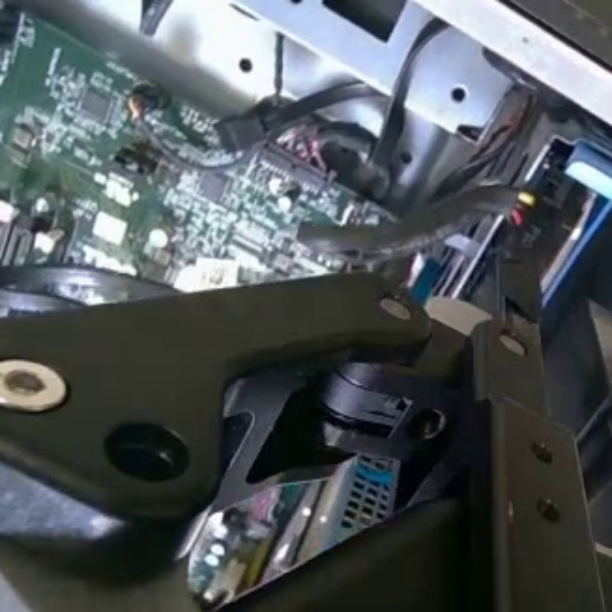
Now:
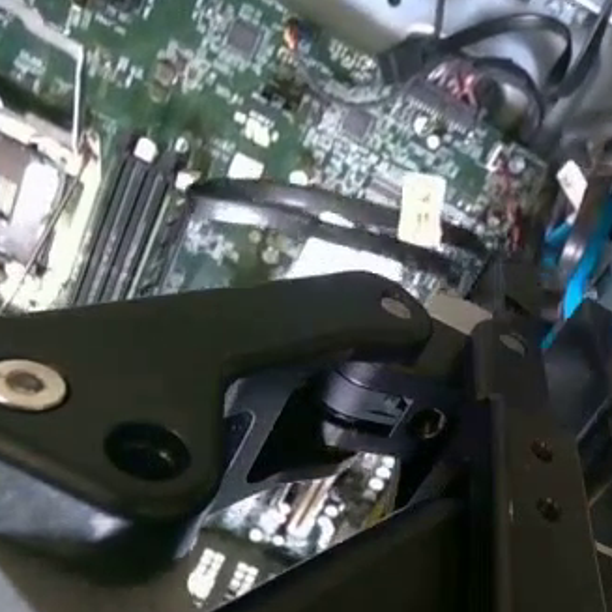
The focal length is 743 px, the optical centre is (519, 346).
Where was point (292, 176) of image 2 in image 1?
[152, 235]
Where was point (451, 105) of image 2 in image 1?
[301, 168]
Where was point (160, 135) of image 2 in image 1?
[23, 195]
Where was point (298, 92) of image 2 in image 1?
[153, 155]
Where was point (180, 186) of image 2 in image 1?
[40, 245]
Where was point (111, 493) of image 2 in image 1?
on the gripper
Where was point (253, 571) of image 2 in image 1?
hidden
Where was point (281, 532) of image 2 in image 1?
hidden
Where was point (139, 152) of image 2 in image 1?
out of view
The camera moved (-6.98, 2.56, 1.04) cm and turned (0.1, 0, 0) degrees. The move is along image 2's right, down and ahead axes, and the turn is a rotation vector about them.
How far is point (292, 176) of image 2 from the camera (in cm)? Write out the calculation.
Same point in image 1: (152, 235)
Lens distortion: small
With the camera's turn undone = (152, 235) rotated by (-0.1, 0, 0) degrees = (152, 236)
Shift in x = 152 - 292 = -140 px
Pixels from centre = 152 - 519 = -367 px
Depth = (focal length × move right - pixels from centre × move ahead) / shift = (743 × (-6.98) - (-367) × 1.04) / (-140) = (-5186.14 - (-381.68)) / (-140) = -4804.46 / (-140) = 34.3 cm
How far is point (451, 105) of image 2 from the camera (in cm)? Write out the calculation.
Same point in image 1: (301, 168)
Lens distortion: small
With the camera's turn undone = (301, 168) rotated by (-0.1, 0, 0) degrees = (301, 169)
Shift in x = 301 - 451 = -150 px
Pixels from centre = 301 - 519 = -218 px
Depth = (focal length × move right - pixels from centre × move ahead) / shift = (743 × (-6.98) - (-218) × 1.04) / (-150) = (-5186.14 - (-226.72)) / (-150) = -4959.42 / (-150) = 33.1 cm
